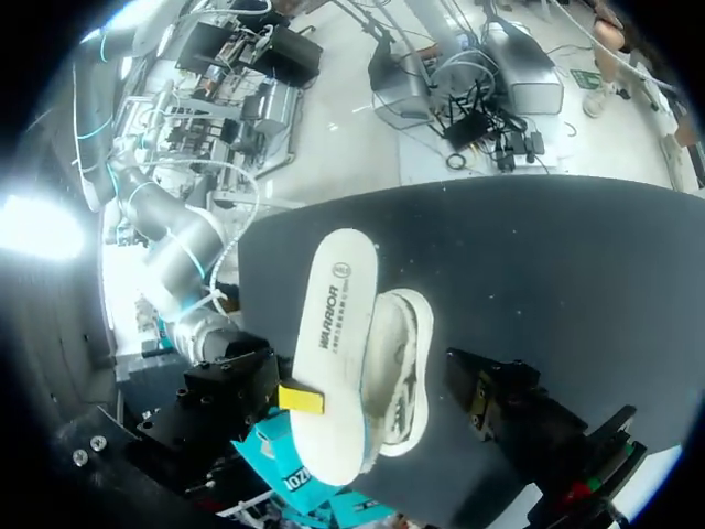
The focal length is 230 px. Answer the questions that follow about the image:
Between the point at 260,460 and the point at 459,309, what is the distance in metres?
0.673

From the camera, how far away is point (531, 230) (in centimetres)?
19.9

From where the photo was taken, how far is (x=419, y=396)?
0.281m

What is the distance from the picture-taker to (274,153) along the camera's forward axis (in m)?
1.675

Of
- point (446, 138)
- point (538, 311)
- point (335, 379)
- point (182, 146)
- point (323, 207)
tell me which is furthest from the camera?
point (182, 146)

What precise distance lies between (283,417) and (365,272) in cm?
36.2

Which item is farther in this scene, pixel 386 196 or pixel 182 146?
pixel 182 146

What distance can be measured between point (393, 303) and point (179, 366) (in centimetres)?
172.7

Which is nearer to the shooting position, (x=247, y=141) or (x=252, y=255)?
(x=252, y=255)

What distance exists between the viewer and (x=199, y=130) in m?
2.456

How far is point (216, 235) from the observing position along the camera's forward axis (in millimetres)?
311

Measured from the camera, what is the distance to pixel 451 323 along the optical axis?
0.865 ft

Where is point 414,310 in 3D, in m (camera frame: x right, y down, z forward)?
(0.061, 0.043, 0.254)

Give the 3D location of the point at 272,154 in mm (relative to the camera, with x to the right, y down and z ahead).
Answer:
(-738, -991, 1697)

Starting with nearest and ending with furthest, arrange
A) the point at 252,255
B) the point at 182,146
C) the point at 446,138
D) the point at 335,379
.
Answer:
the point at 335,379 → the point at 252,255 → the point at 446,138 → the point at 182,146

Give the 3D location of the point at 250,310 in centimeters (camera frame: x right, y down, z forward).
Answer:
(-30.5, 10.7, 59.5)

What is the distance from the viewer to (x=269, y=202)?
1.318m

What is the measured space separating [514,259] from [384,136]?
117.0 centimetres

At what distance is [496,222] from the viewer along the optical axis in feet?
0.734

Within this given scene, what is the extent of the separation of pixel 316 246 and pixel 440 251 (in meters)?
0.220

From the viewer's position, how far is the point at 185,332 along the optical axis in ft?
0.826

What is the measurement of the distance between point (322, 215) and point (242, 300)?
408mm

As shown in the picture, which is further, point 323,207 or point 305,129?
point 305,129
